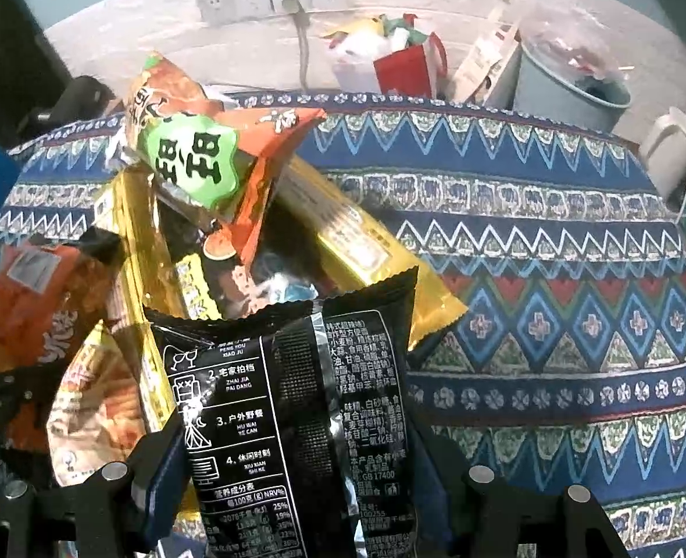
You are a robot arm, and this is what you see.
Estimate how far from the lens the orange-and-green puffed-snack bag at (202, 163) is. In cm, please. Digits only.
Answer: 14.6
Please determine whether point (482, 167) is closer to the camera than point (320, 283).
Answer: no
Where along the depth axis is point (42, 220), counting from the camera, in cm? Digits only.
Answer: 23.4
